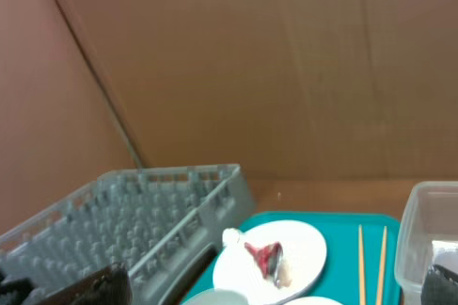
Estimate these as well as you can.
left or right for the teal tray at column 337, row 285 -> Should be right.
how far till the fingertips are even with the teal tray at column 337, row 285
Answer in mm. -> Roughly 246 millimetres.
